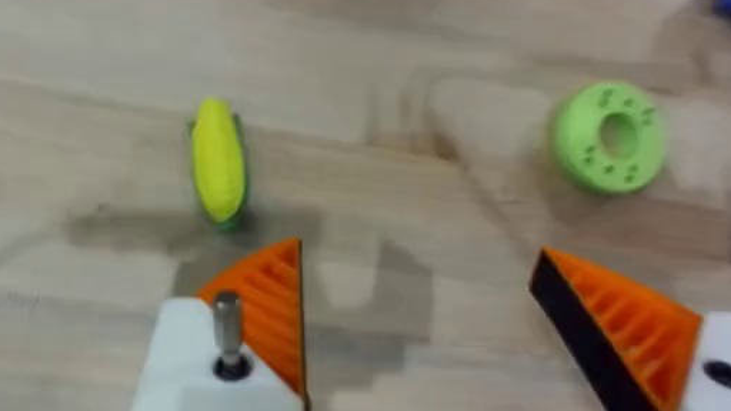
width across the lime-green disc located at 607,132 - 0.091 m
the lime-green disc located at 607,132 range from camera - 0.420 m
